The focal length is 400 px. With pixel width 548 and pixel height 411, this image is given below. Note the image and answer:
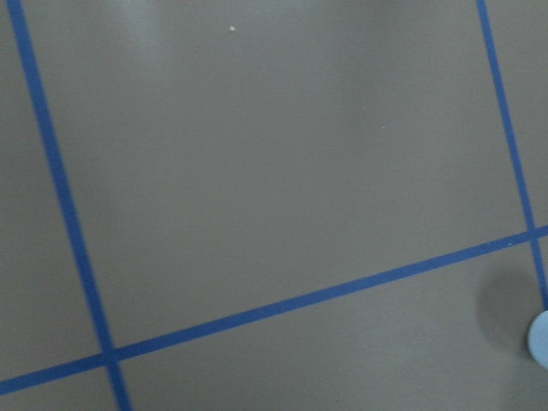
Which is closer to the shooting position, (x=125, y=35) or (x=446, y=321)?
(x=125, y=35)

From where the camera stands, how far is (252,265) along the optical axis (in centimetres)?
32.7

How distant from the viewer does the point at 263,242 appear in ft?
1.080

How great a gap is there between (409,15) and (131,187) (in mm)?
286

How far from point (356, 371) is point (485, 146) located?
23.9cm

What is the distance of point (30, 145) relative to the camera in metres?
0.293

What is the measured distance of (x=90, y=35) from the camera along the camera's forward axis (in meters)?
0.301

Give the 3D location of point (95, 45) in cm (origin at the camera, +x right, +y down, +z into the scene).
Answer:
(-13.6, -12.3, 30.2)

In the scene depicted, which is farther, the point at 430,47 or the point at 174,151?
the point at 430,47

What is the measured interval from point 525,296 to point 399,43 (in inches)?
10.66

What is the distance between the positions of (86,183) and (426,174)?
288 mm

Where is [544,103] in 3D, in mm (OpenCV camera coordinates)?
(267, -103, 390)

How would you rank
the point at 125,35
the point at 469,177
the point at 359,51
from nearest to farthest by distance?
1. the point at 125,35
2. the point at 359,51
3. the point at 469,177

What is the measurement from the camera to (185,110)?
1.038 ft

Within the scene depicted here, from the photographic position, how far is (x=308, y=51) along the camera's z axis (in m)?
0.338

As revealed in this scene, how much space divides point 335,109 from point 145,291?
21.7cm

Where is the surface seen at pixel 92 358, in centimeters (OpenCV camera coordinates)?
(-13.8, 11.5, 30.2)

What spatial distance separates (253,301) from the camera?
32.8 cm

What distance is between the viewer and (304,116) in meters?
0.336

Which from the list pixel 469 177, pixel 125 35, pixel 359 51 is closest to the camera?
pixel 125 35

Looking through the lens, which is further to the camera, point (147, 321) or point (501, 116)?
point (501, 116)

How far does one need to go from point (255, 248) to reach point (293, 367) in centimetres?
10.6

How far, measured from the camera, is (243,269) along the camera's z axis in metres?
0.326
